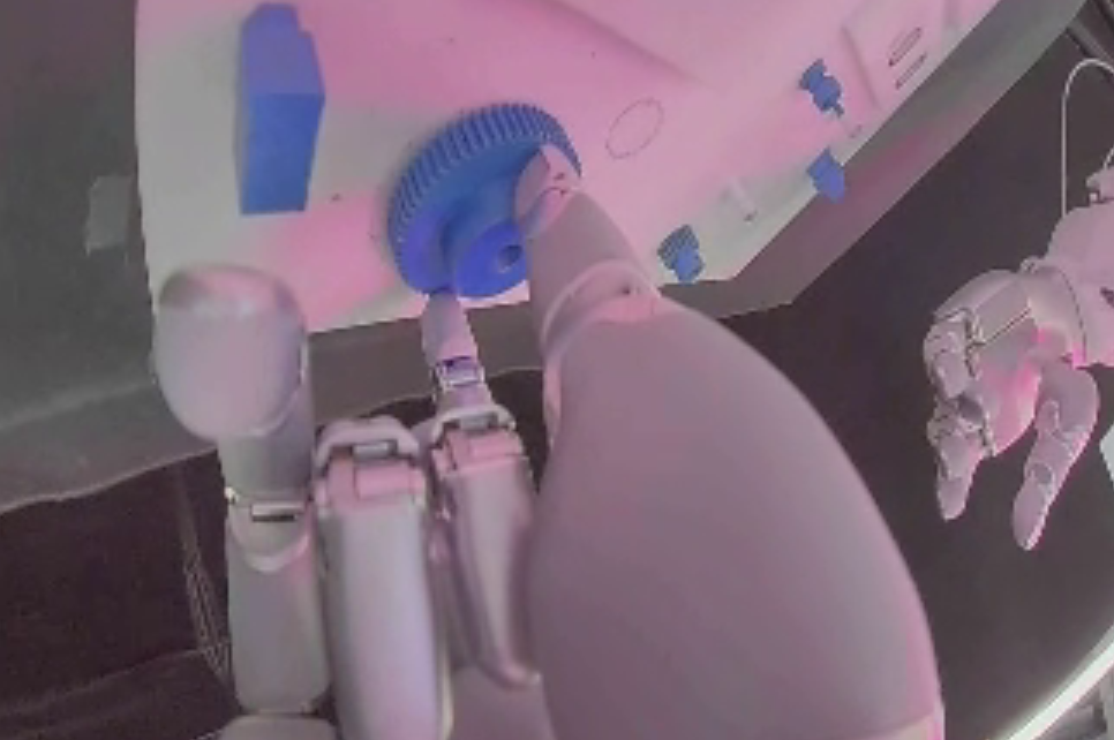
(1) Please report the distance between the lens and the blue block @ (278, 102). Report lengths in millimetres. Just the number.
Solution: 57
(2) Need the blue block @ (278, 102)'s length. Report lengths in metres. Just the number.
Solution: 0.031
